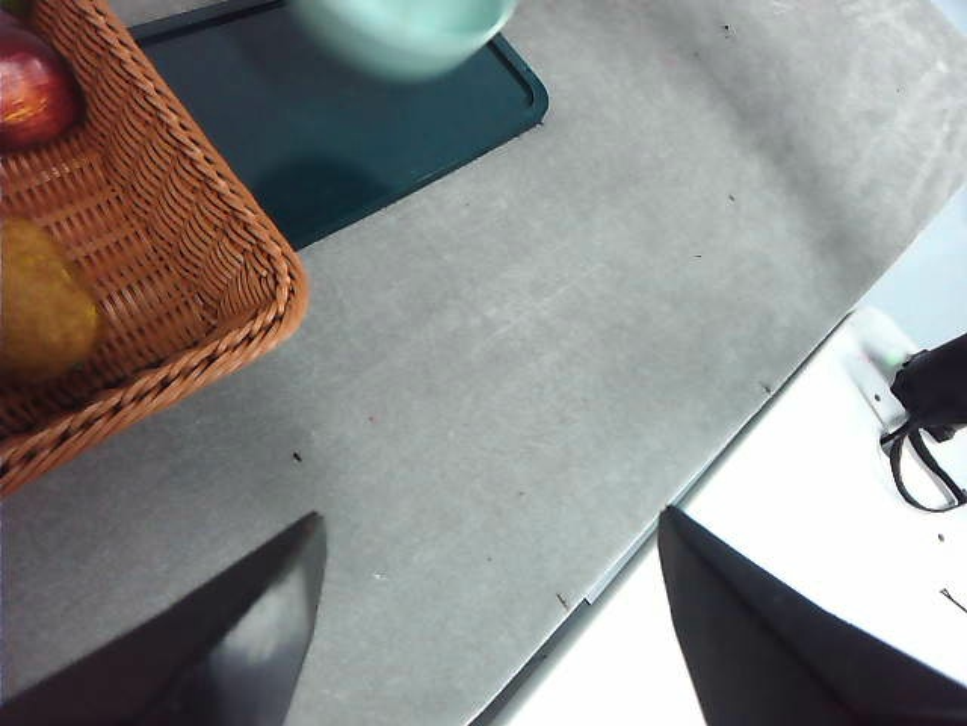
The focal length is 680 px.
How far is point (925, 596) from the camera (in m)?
0.460
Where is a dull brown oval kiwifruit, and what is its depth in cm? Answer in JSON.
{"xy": [40, 316], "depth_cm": 27.1}
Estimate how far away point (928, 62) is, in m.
0.757
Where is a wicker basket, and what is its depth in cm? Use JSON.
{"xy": [153, 273], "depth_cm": 34.6}
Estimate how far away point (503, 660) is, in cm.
34.6
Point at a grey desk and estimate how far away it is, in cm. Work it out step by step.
Pixel: (574, 304)
Edge pixels: (356, 224), (647, 525)
Size in the image = √((647 - 356)² + (525 - 224)²) = 419 px
Physical size ≈ 24.9 cm
Distance = focal length × physical size / size in the image = 680 × 24.9 / 419 = 40.4 cm
